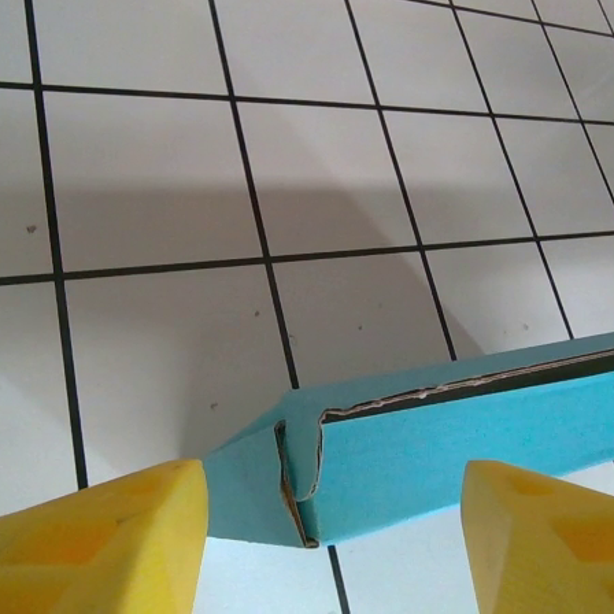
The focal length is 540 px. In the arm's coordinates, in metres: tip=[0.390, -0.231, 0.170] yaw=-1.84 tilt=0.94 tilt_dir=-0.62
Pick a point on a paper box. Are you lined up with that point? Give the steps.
Paper box: pixel (357, 457)
Going straight down, the gripper lands at: (167, 504)
Error right in the picture ≈ 0.021 m
Error up in the picture ≈ 0.009 m
Picture right, in the arm's axes = (cos(yaw), sin(yaw)) = (cos(-1.84), sin(-1.84)) = (-0.266, -0.964)
Picture up, in the arm's axes = (-sin(yaw), cos(yaw)) = (0.964, -0.266)
Move = error right × picture right + error up × picture up = 0.021 × (-0.266, -0.964) + 0.009 × (0.964, -0.266) = (0.003, -0.023) m
Target = tip + move = (0.390, -0.231) + (0.003, -0.023) = (0.393, -0.254) m
Length of the move = √(0.003² + (-0.023)²) = 0.023 m
Lined up (within 0.02 m)? 0.023 ≥ 0.02, so no
